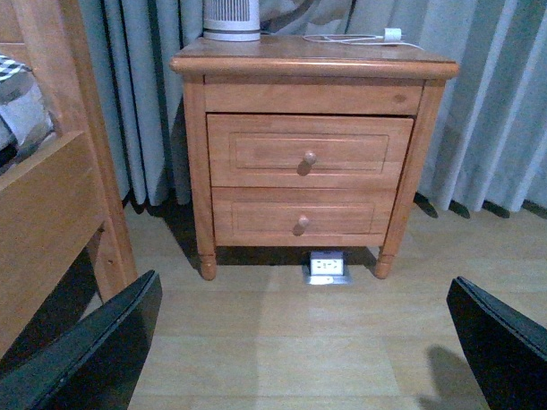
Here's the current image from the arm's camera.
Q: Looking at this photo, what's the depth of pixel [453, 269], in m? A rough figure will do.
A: 0.89 meters
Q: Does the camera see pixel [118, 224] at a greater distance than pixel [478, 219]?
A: No
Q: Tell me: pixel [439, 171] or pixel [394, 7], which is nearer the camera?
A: Pixel [394, 7]
